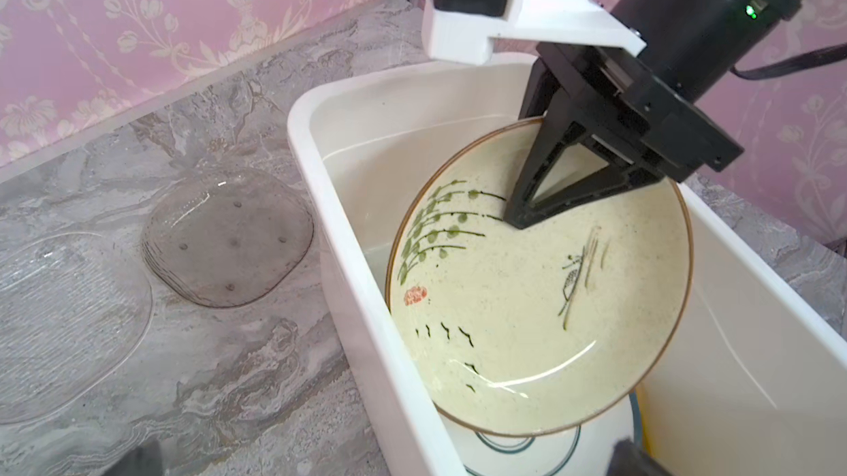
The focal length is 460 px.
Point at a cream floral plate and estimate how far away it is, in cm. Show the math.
Pixel: (536, 316)
Edges: (400, 227), (664, 348)
Size in pixels = sqrt((664 - 400)^2 + (348 - 227)^2) = 290 px
Real size: about 16.3 cm
Depth = focal length * real size / size in pixels = 460 * 16.3 / 290 = 25.9 cm
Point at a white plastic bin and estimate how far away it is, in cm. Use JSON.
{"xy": [781, 427], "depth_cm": 26.2}
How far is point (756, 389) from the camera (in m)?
0.27
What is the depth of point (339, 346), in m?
0.39
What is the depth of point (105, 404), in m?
0.34
